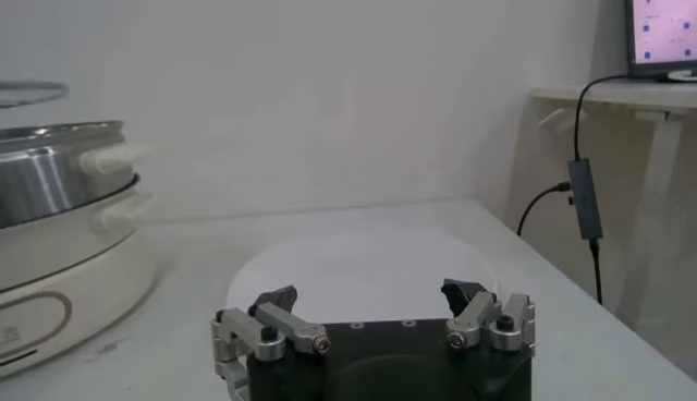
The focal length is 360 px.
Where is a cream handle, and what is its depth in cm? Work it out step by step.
Pixel: (105, 160)
Edge pixels: (81, 166), (150, 150)
Size in pixels = sqrt((150 - 81)^2 + (166 - 150)^2) = 71 px
True size ≈ 7.6 cm
Depth = focal length * true size / size in pixels = 360 * 7.6 / 71 = 38.5 cm
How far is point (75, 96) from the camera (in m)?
0.65
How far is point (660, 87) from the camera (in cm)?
52.6
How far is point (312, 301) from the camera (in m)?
0.43
